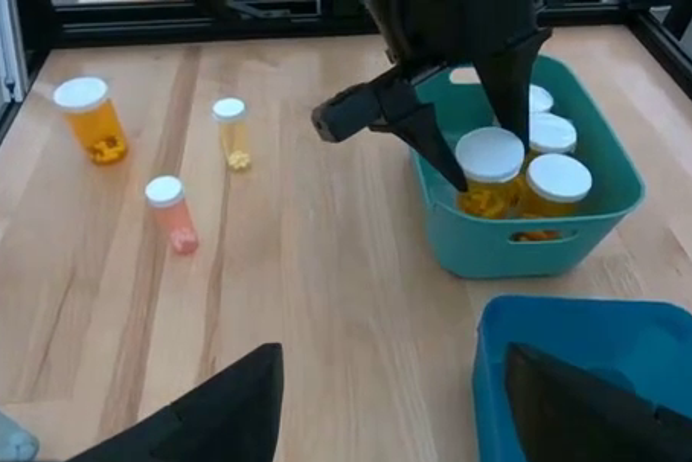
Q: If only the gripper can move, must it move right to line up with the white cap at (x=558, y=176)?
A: Yes
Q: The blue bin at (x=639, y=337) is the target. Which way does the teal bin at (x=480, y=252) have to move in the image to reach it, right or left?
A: Right
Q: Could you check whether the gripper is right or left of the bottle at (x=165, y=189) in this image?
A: Right
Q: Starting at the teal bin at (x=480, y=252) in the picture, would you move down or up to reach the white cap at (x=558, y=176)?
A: Up
